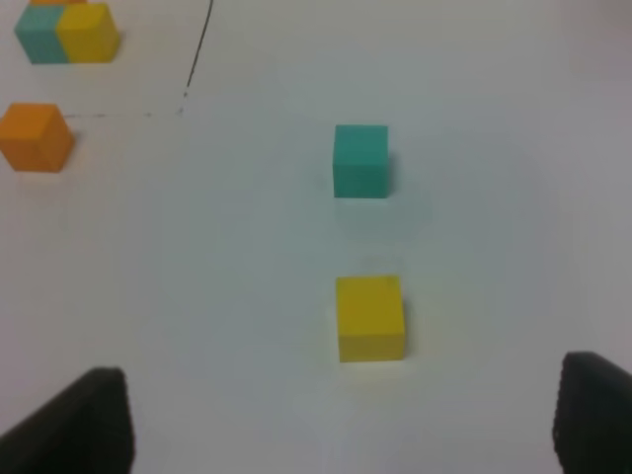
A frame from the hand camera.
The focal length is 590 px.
Along the viewing direction, how far away is pixel column 445, row 442?
=> 33.9 centimetres
Which is nearer to us in this shot, pixel column 559, row 377 or pixel column 187, row 29?
=> Pixel column 559, row 377
Along the viewing direction, how far away is pixel column 600, row 267?
=> 40.7 centimetres
Depth comparison between pixel column 28, row 174 and pixel column 171, row 436: which is farther?
=> Pixel column 28, row 174
Pixel column 513, row 343 to pixel column 28, row 174, how far?
=> 39.5 centimetres
What's the z-distance of pixel column 513, row 343 from the camera?
=> 37.5 centimetres
